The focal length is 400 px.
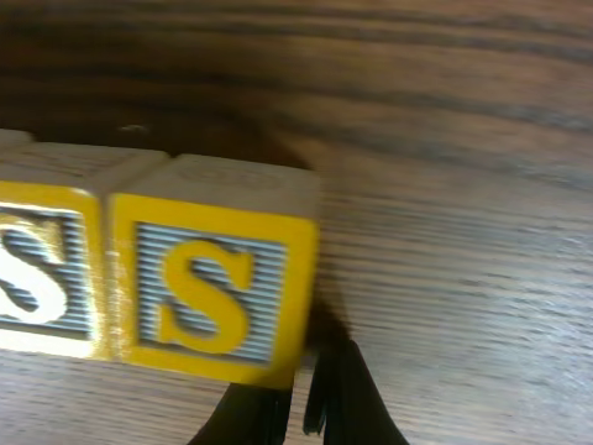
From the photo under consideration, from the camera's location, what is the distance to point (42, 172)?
2.50 inches

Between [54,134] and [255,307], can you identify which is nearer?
[255,307]

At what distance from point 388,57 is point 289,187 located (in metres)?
0.031

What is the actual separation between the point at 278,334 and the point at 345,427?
0.017 m

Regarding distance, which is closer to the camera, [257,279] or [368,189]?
[257,279]

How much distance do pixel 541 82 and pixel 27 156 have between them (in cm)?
9.6

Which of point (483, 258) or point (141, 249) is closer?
point (141, 249)

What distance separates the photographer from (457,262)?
8.9cm

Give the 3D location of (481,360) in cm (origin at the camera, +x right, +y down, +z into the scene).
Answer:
(4.4, 3.3, 9.7)

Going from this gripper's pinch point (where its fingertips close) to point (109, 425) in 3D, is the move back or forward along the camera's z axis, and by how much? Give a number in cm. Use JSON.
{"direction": "forward", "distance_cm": 1.9}

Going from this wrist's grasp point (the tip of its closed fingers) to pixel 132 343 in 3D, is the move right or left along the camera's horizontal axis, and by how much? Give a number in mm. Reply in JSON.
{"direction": "left", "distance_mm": 22}

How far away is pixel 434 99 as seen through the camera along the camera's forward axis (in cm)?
7.8

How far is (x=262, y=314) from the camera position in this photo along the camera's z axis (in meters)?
0.062

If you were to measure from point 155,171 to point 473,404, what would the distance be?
9.4 centimetres

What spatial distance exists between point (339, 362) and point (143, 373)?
2.23 inches

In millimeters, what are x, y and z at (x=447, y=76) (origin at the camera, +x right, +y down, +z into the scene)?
(28, -27, 76)

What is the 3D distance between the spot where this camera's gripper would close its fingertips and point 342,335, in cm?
1.8

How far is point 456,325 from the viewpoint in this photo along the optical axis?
0.310 feet

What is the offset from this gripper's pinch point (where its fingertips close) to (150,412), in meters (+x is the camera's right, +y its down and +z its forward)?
(-0.036, 0.019, 0.016)

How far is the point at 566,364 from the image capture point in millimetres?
96

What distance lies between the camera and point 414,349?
9.8 centimetres

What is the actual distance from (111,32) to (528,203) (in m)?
0.090

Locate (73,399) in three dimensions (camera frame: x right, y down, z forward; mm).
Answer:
(-64, 51, 111)

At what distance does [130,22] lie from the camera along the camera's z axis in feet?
0.248

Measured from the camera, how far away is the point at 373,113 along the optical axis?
7.9cm
